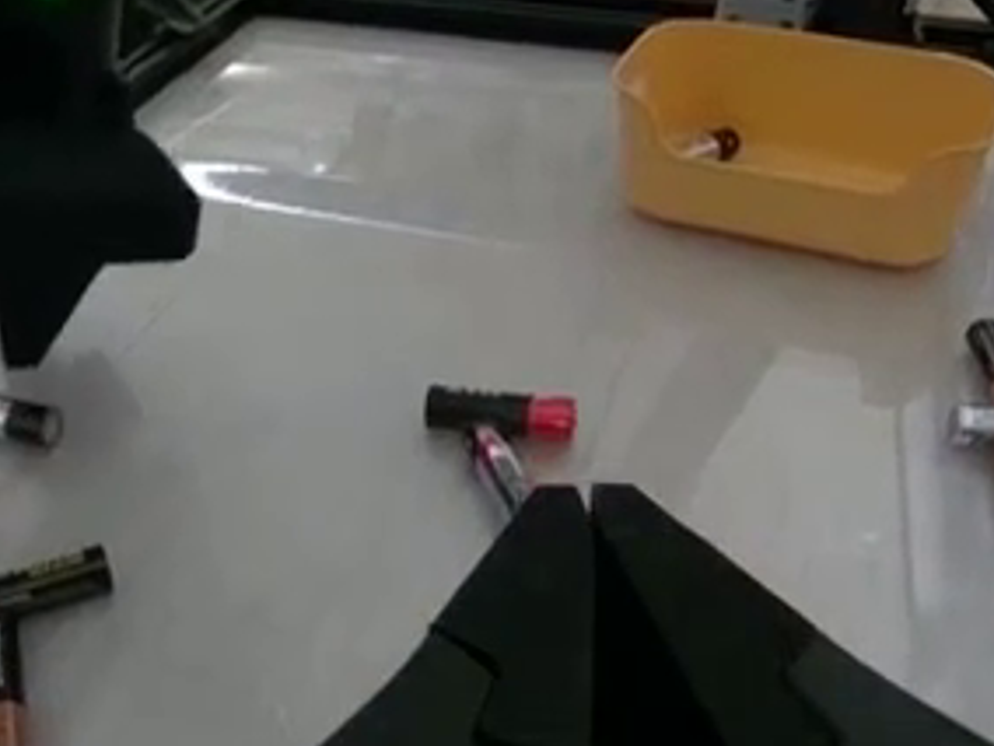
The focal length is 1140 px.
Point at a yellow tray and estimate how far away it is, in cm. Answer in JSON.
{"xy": [866, 120], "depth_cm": 51.3}
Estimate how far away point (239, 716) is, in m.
0.281
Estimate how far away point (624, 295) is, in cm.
44.4
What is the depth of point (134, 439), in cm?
36.9
